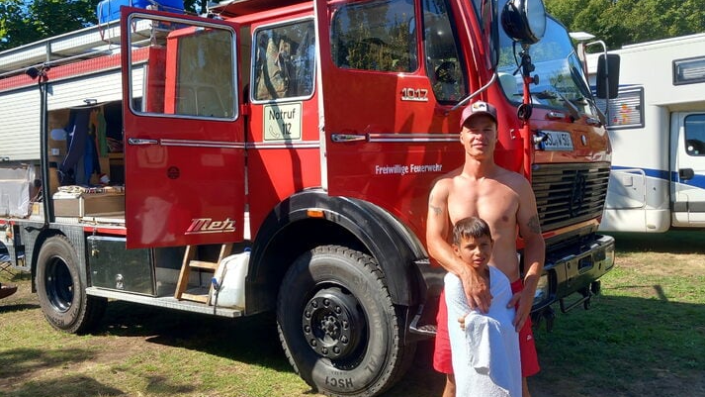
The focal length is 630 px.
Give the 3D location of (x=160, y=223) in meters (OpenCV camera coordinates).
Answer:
(-1.43, 0.18, 4.69)

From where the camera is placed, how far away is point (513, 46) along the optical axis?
4393 mm

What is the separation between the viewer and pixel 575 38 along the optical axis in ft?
21.8

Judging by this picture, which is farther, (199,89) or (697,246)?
(697,246)

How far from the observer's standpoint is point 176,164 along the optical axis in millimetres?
4754

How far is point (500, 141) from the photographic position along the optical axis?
4.07 m

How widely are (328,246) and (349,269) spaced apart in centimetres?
29

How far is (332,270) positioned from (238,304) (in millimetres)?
859

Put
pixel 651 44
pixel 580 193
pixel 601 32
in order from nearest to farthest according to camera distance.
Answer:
pixel 580 193 < pixel 651 44 < pixel 601 32

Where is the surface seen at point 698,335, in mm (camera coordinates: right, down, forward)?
(3093, 1220, 5721)

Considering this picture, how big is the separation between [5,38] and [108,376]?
9708 mm

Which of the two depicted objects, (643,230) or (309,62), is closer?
(309,62)

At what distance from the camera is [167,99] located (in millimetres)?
4882

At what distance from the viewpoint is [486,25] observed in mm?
4217

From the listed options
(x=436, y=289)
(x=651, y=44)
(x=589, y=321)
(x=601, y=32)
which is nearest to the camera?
(x=436, y=289)

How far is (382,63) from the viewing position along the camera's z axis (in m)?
4.19

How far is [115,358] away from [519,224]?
3865mm

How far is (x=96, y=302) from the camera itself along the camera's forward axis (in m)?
6.09

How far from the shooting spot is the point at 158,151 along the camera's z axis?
4.67 meters

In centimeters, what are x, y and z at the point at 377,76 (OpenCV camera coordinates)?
(16, -79, 412)

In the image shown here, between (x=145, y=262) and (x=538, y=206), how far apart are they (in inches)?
123

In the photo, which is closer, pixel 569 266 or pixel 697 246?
pixel 569 266

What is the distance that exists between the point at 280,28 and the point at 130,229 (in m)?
1.84
